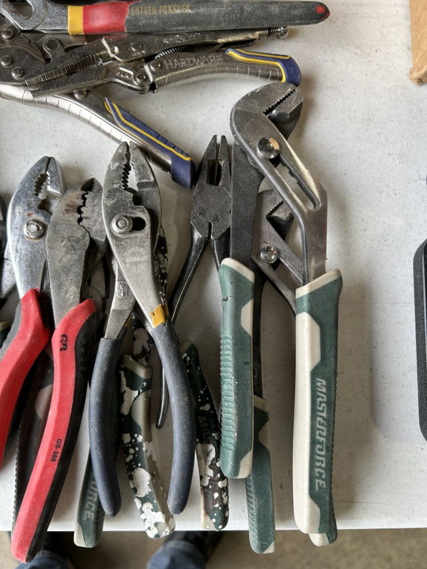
What's the actual width across the green and white rubber grip @ (315, 401)? In centimetres, please. Answer in JSON. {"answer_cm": 2.1}
Give me the range from the camera to the red handled pliers @ (68, 355). In centimetres, please. Answer in JSON. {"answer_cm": 38.8}
In the real world, how long is the green and white rubber grip @ (315, 401)? In centimetres, please. Answer in JSON. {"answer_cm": 14.0}
